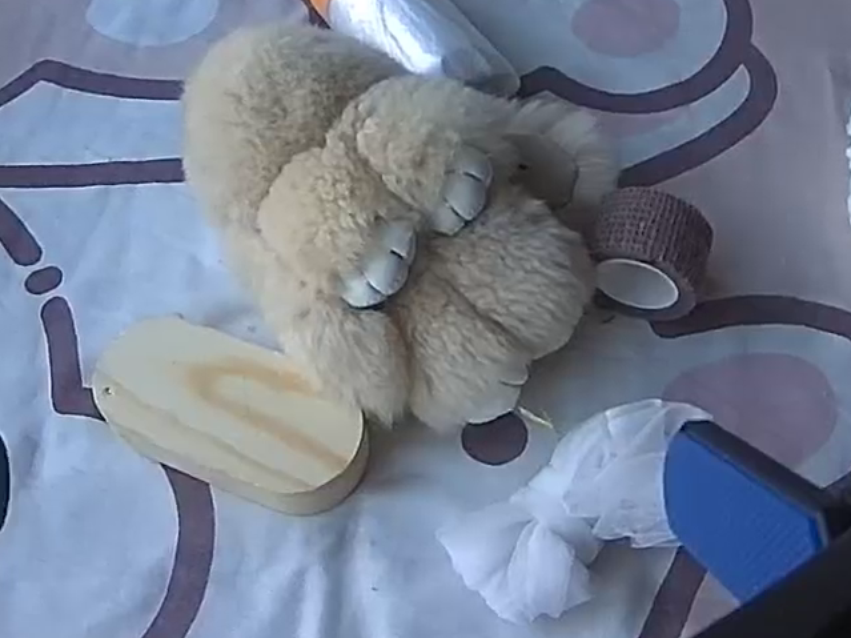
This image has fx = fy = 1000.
Which object has less sideways clearance from the picture's right border, the brown tape roll or the beige plush toy? -> The brown tape roll.
If only a small saucer is free to put one down on, which would fit on it less easily, the beige plush toy or the brown tape roll? -> The beige plush toy.
If the wooden oval block at [201, 401] had been mistakenly moved to exactly where the brown tape roll is, which way would it need to go back in the image, right or left? -> Left.
A case fits the beige plush toy snugly. Would there be room to spare if the brown tape roll were put in it instead? -> Yes.
To stop the wooden oval block at [201, 401] from being pushed sideways into the beige plush toy, which side of the wooden oval block at [201, 401] should a stopper go on, right or left, as the camera sees it? -> Right.
